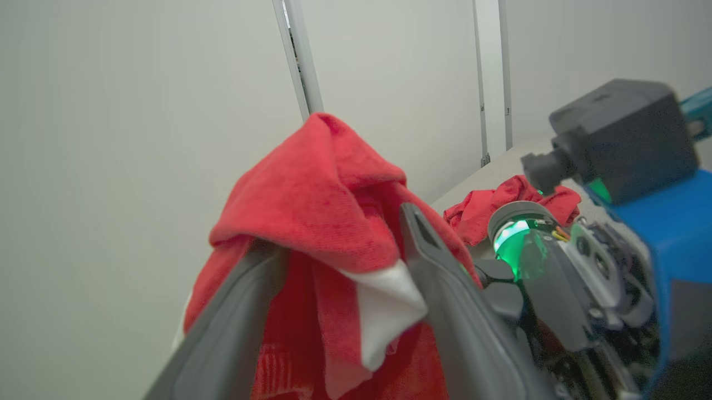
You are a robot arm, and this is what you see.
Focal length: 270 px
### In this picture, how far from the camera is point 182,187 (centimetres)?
roughly 54.7 centimetres

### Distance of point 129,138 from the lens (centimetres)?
roughly 47.9 centimetres

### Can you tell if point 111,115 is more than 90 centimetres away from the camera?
no

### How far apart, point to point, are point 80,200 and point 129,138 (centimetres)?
roughly 13.0 centimetres

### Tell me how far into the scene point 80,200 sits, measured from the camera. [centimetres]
roughly 44.1 centimetres

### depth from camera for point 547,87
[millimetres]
roughly 1032 millimetres

